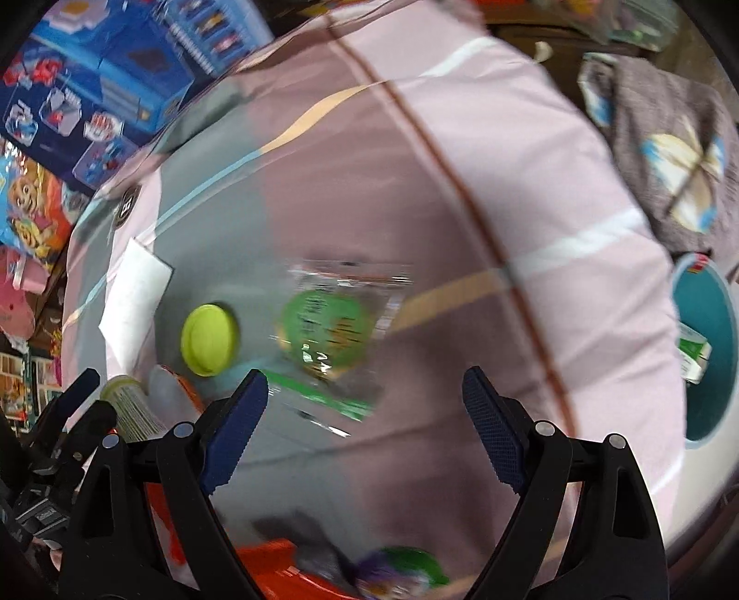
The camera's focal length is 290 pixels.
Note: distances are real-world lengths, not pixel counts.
the spot at (247, 484) distance from the spot at (555, 114) ... 359mm
the spot at (380, 325) z distance from camera ... 174mm
extra camera distance the spot at (217, 369) compared to the spot at (527, 450) ... 127mm
the spot at (555, 114) distance from viewpoint ... 141mm
distance from camera to the spot at (231, 444) ... 74mm
distance the spot at (380, 325) to the spot at (527, 450) ... 121mm
depth of the spot at (247, 484) ... 166mm
range to the spot at (183, 222) ... 250mm
